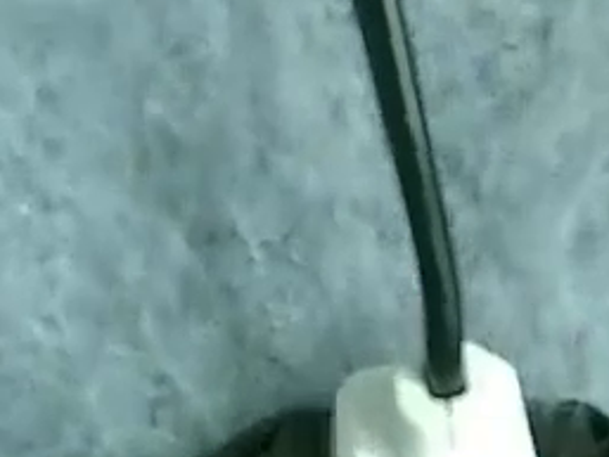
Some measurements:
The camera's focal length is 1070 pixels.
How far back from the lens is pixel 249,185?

Approximately 12.0 centimetres.

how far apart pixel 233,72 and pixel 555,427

Estimated: 5.1 centimetres.

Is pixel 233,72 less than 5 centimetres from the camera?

No

